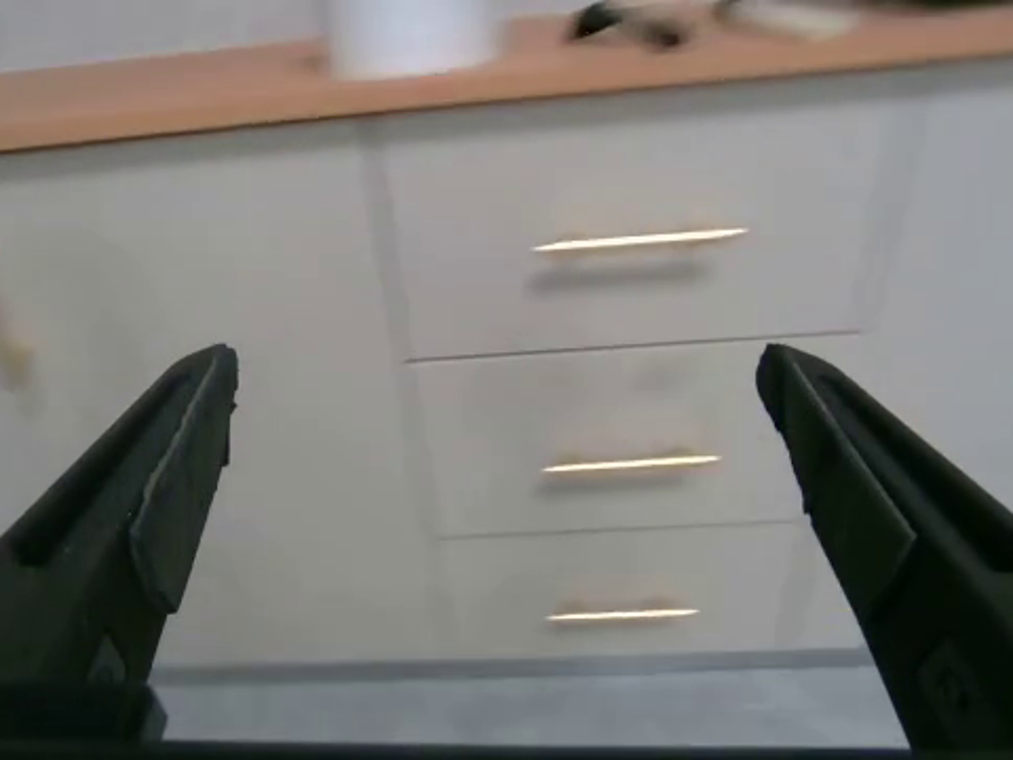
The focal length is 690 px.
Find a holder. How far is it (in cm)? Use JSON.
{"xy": [408, 32], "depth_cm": 49.8}
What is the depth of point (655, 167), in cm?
53.5
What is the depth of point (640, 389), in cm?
65.3
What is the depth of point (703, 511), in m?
0.740
